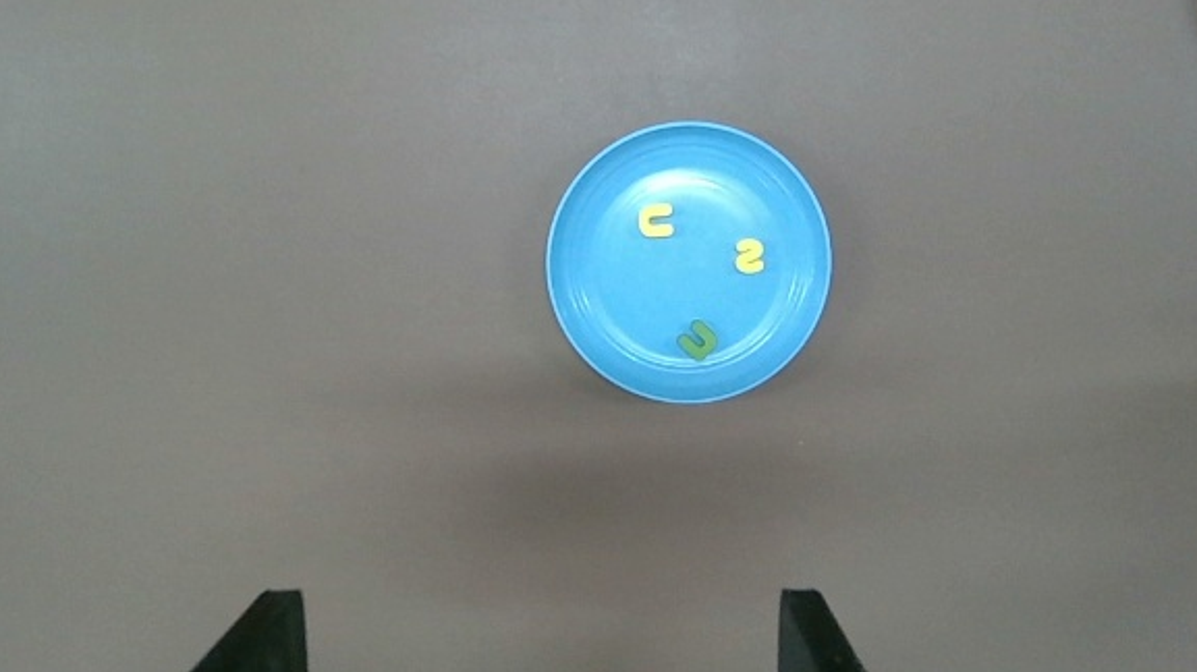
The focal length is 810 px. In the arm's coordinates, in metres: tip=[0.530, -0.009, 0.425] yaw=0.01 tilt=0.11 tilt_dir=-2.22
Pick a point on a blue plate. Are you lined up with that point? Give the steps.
Blue plate: at (610, 285)
Going straight down, the gripper lands at: (621, 286)
Gap right in the image ≈ -0.007 m
Gap up in the image ≈ 0.001 m
Image right, in the arm's axes = (cos(yaw), sin(yaw)) = (cos(0.01), sin(0.01)) = (1.000, 0.010)
Image up, in the arm's axes = (-sin(yaw), cos(yaw)) = (-0.010, 1.000)
Move = gap right · image right + gap up · image up = -0.007 · (1.000, 0.010) + 0.001 · (-0.010, 1.000) = (-0.007, 0.001) m
Target = tip + move = (0.530, -0.009) + (-0.007, 0.001) = (0.523, -0.008) m
Distance to move = √((-0.007)² + 0.001²) = 0.007 m
Lined up (within 0.02 m)? 0.007 < 0.02, so yes
